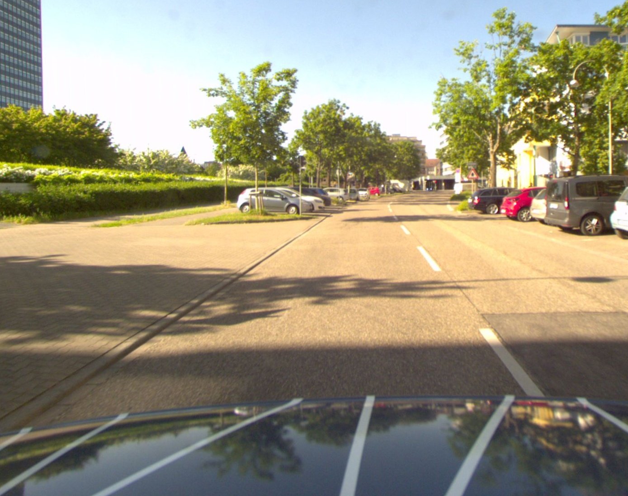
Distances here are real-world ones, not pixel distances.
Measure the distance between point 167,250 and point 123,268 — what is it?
2.43 metres

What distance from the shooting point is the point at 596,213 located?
1081 cm

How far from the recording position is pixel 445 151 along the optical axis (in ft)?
148

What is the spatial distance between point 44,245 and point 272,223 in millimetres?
8264

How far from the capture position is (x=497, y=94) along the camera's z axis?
2116cm

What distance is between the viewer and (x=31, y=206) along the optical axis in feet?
58.8

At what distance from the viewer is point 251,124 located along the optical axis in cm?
1792

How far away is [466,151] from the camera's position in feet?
137

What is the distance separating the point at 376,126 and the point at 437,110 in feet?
119

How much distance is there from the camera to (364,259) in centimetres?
959

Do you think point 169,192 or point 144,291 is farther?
point 169,192

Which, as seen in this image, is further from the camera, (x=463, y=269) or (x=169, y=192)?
(x=169, y=192)

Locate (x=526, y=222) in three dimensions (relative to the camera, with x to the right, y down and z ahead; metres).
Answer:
(8.73, -0.99, 15.80)

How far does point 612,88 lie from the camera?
48.3 ft

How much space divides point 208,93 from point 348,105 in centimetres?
2658

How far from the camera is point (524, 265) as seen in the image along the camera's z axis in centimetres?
875

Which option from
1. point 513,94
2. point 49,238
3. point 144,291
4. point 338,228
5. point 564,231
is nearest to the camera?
point 144,291

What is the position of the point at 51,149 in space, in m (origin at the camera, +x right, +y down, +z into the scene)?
(-21.09, -8.31, 36.35)

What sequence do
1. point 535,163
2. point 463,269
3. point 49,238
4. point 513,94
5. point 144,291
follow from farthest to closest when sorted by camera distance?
point 535,163, point 513,94, point 49,238, point 463,269, point 144,291

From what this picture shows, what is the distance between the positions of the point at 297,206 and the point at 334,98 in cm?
2453

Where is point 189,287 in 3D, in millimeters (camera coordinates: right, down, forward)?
(-2054, 621, 7619)

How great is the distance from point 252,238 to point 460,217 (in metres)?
13.9

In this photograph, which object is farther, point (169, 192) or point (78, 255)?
point (169, 192)
